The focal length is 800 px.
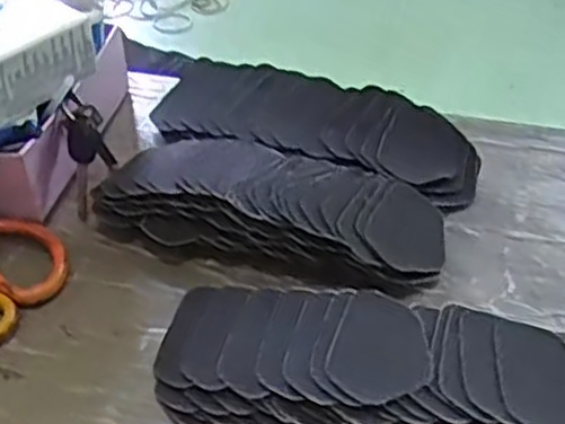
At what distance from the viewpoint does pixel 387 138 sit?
0.528m

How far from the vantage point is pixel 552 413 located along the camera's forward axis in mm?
407

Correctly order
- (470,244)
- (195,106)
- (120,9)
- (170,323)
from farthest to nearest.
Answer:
(120,9) > (195,106) > (470,244) > (170,323)

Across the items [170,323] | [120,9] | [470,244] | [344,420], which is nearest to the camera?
[344,420]

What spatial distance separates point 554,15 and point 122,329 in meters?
0.577

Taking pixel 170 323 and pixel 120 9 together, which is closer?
pixel 170 323

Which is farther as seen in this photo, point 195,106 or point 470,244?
point 195,106

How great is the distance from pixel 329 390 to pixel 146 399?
0.100 metres

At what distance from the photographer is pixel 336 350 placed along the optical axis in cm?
40.9

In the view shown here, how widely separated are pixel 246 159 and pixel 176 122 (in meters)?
0.076

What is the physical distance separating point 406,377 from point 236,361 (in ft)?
0.289

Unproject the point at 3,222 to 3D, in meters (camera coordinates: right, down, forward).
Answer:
(-0.177, 0.007, 0.503)

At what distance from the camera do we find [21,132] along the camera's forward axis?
45.5 centimetres

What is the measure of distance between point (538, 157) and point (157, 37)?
1.339 feet

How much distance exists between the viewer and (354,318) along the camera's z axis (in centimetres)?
42.7

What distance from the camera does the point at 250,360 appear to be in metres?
0.414

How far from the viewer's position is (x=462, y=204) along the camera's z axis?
1.746 feet

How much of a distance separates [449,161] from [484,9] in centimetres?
33.6

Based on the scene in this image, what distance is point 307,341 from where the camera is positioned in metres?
0.420

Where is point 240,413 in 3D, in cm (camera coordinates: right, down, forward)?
(-2.1, 10.2, 40.5)

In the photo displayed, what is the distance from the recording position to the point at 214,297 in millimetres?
464

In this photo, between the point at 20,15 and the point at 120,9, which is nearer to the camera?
the point at 20,15

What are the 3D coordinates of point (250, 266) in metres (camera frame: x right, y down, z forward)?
(-0.019, 0.034, 0.491)
